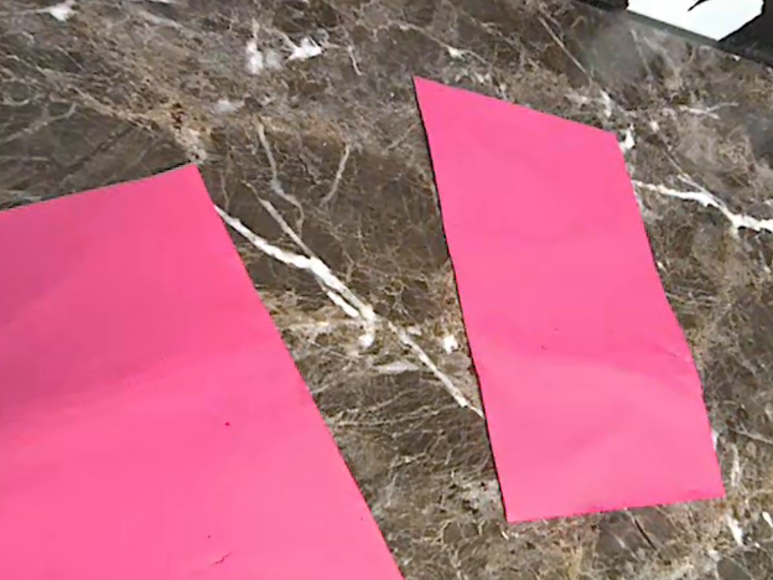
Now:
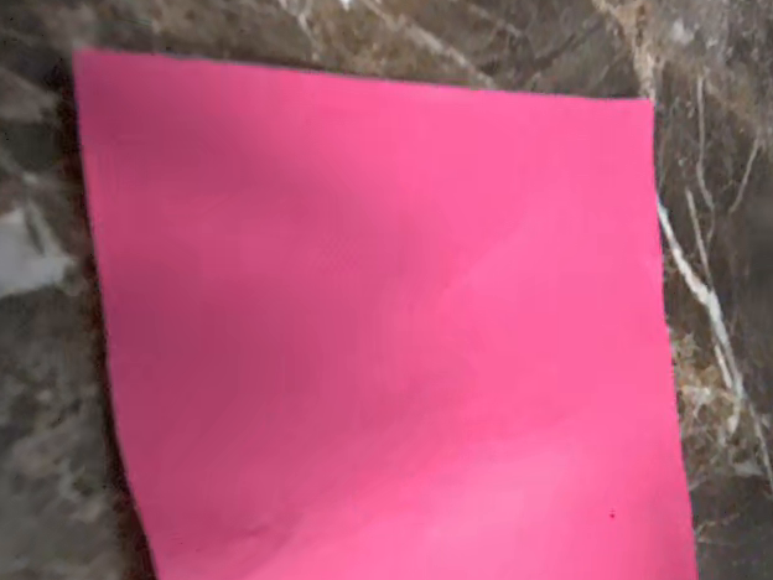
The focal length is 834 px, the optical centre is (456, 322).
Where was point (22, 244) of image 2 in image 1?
out of view
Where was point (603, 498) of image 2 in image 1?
[206, 411]
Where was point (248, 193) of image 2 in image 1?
out of view
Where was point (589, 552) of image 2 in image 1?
[197, 446]
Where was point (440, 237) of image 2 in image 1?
out of view
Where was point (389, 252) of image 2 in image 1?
out of view
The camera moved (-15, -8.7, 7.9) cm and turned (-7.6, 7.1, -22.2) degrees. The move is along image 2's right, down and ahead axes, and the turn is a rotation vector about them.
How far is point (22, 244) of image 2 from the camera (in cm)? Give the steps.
Same point in image 1: out of view, so can't triangulate
Estimated depth ≈ 9.9 cm
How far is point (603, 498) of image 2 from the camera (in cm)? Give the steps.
Same point in image 1: (206, 411)
Lens distortion: small, but non-square pixels can throw off triangulation
Estimated depth ≈ 19.2 cm
